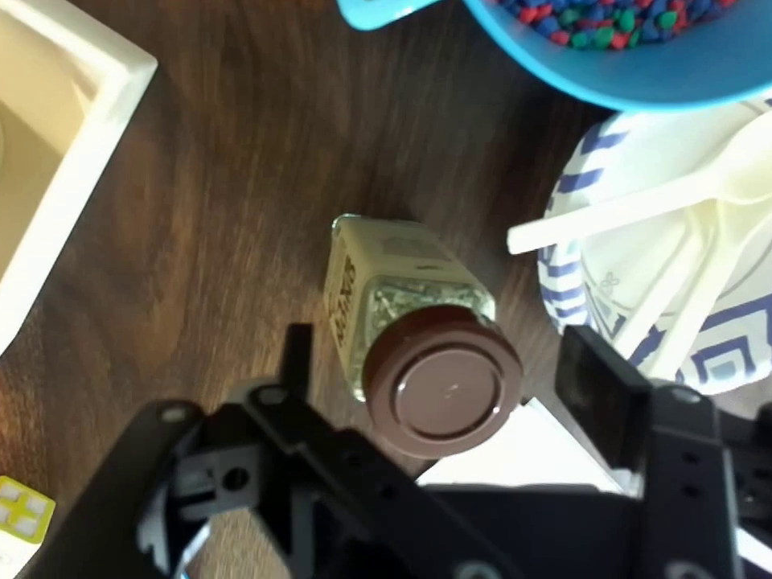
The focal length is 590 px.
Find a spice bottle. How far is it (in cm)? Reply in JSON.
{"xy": [432, 368], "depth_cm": 16.0}
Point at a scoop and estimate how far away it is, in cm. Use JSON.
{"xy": [753, 170], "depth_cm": 25.1}
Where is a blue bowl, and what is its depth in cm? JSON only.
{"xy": [736, 55], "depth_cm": 19.4}
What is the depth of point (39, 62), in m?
0.21
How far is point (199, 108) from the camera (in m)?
0.23
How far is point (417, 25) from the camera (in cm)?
22.6
